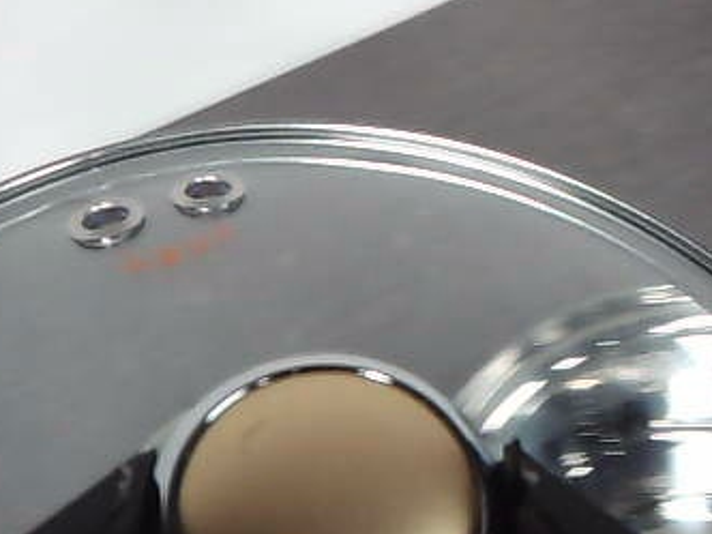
farther item, pixel (490, 485) vs pixel (56, 71) = Pixel (56, 71)
pixel (256, 374) camera depth = 122mm
pixel (567, 134) z distance from camera = 702mm
pixel (200, 327) or pixel (305, 417) farther away = Pixel (200, 327)
distance between pixel (256, 374) and pixel (305, 417) = 9mm
camera range to pixel (149, 442) = 174mm
pixel (490, 485) distance from pixel (567, 134) = 606mm
